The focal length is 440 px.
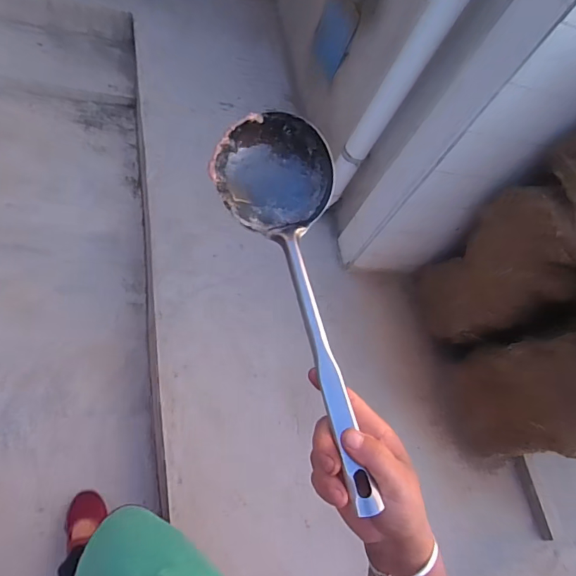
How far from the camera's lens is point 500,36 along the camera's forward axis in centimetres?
96.2

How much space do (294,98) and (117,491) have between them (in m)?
1.613

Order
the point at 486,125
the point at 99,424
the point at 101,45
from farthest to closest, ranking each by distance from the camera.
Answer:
1. the point at 101,45
2. the point at 99,424
3. the point at 486,125

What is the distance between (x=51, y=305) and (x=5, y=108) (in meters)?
0.782

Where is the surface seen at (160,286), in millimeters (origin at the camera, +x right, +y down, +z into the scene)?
(-370, -4, 1309)

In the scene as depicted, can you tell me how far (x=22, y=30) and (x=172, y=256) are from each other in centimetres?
109.8

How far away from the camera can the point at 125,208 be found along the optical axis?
5.164ft

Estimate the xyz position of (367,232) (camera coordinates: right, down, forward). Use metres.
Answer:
(0.262, -0.183, 1.444)

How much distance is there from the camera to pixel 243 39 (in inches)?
78.75

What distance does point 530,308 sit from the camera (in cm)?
121.1

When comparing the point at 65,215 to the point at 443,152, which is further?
the point at 65,215

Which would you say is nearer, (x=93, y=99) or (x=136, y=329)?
(x=136, y=329)

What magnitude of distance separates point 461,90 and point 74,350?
1.246 m

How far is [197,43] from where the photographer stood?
1.905m

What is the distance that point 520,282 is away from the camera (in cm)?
123.8

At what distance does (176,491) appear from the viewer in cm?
105.5

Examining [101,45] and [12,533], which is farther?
[101,45]

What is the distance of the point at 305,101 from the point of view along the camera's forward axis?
185.4cm

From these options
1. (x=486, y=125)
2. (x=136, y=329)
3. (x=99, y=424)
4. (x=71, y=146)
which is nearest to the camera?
(x=486, y=125)

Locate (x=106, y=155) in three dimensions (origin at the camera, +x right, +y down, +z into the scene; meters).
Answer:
(-0.658, -0.481, 1.662)

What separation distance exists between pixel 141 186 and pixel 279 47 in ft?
3.194

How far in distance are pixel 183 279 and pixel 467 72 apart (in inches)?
36.83

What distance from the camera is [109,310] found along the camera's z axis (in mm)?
1369
